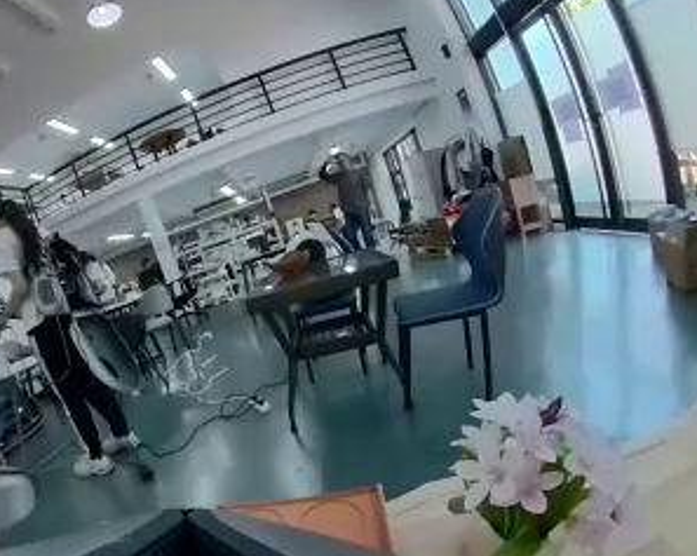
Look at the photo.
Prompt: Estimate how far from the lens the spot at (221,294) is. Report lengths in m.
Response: About 5.602 m.

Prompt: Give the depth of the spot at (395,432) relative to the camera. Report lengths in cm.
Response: Roughly 137.8 cm.

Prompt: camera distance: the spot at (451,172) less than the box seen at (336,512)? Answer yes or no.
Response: No.

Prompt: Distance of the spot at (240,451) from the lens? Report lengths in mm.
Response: About 1383 mm from the camera.

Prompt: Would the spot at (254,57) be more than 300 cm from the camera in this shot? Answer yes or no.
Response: Yes.

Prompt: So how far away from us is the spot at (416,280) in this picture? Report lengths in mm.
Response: It's about 3925 mm away.

